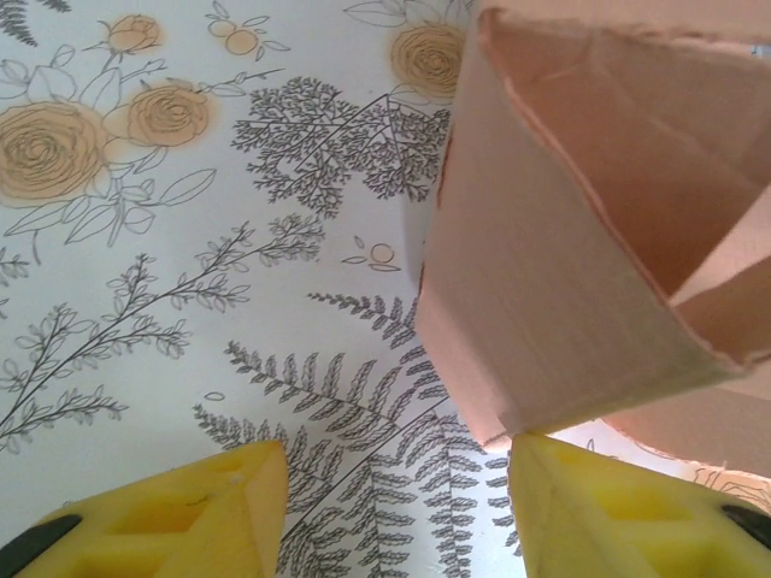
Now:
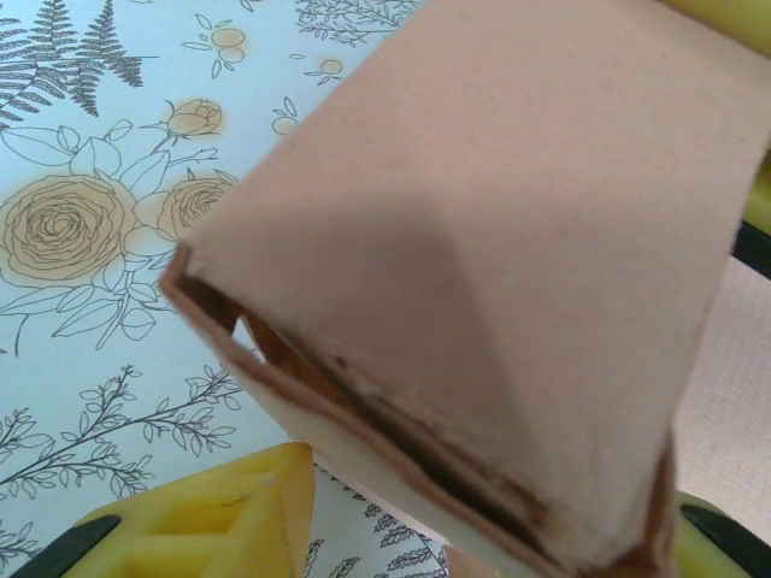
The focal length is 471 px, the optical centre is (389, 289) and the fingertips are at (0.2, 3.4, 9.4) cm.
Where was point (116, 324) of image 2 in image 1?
[119, 223]
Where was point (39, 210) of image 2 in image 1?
[12, 139]
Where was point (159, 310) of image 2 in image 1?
[154, 205]
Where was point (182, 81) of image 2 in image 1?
[107, 1]
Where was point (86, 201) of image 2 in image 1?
[54, 125]
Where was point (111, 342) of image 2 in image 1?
[120, 239]
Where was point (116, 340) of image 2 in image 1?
[123, 236]
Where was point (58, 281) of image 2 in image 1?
[54, 197]
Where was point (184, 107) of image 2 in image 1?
[120, 25]
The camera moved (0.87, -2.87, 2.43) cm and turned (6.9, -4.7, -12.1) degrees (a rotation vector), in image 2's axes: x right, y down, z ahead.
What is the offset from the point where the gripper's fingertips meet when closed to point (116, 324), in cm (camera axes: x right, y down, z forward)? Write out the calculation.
In image 1: (119, 223)
Lens distortion: small
Corrected for the turn = (119, 223) rotated by (-6.9, 4.7, 12.1) degrees = (184, 233)
Disparity in y = 233 - 324 = -91 px
Pixels from centre = 233 - 289 = -56 px
Depth = (focal length * move down - pixels from centre * move ahead) / disparity = (471 * (-2.87) - (-56) * 2.43) / (-91) = (-1351.77 - (-136.08)) / (-91) = -1215.69 / (-91) = 13.4 cm
Right of the camera = (x - centre x) * depth / focal length = (116 - 389) * 13.4 / 471 = -7.8 cm
Down from the camera = (y - centre y) * depth / focal length = (324 - 289) * 13.4 / 471 = 1.0 cm
From the fingertips = (right, down, depth) - fingertips = (-7.8, 1.0, 13.4) - (0.2, 3.4, 9.4) = (-8.0, -2.4, 4.0) cm
Is that point where the fingertips would close? no
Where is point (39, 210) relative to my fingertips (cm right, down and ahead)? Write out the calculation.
In image 1: (12, 139)
Lens distortion: small
Corrected for the turn = (12, 139) rotated by (-6.9, 4.7, 12.1) degrees = (113, 141)
Disparity in x = 113 - 39 = 74 px
Pixels from centre = 113 - 389 = -276 px
Depth = (focal length * move right - pixels from centre * move ahead) / disparity = (471 * 0.87 - (-276) * 2.43) / 74 = (409.77 - (-670.68)) / 74 = 1080.45 / 74 = 14.6 cm
Right of the camera ~ -11.0 cm
Down from the camera ~ -2.5 cm
From the fingertips = (right, down, depth) - fingertips = (-11.0, -2.5, 14.6) - (0.2, 3.4, 9.4) = (-11.2, -5.9, 5.2) cm
Is that point where the fingertips would close? no
